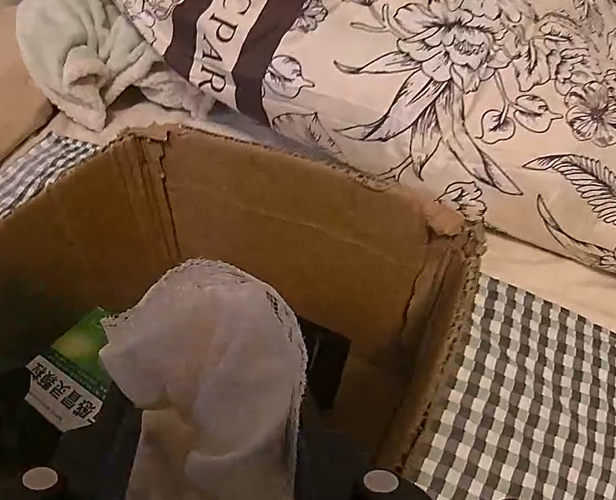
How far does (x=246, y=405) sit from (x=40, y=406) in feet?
0.566

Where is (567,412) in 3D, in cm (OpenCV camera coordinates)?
(20.9, 12.0, 30.8)

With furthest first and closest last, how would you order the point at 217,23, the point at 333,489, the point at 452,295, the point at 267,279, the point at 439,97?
the point at 217,23
the point at 439,97
the point at 267,279
the point at 452,295
the point at 333,489

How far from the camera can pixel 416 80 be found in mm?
403

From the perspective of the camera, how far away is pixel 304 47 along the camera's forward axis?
0.422m

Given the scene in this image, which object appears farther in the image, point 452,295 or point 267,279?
point 267,279

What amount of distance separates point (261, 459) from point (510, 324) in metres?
0.333

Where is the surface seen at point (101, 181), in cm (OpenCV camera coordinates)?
(-12.7, -4.4, 26.8)

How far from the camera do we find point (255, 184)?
0.910 ft

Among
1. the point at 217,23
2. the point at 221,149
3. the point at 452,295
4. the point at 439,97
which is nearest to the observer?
the point at 452,295

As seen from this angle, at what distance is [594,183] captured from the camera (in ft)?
1.237

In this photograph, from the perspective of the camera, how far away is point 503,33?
15.88 inches

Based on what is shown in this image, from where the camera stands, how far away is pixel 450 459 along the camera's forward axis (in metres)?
0.283

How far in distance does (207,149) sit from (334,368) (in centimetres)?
15.2

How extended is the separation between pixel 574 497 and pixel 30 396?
36.0 centimetres

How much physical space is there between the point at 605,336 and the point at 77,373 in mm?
421

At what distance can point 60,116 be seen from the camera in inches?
23.80

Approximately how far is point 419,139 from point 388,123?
0.106 ft

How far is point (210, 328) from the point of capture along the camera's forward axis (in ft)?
0.322

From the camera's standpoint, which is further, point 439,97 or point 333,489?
point 439,97

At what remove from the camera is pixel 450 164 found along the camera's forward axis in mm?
413

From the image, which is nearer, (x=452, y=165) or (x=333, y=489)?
(x=333, y=489)

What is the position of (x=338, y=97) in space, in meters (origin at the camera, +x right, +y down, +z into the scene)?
(0.032, -0.141, 0.418)
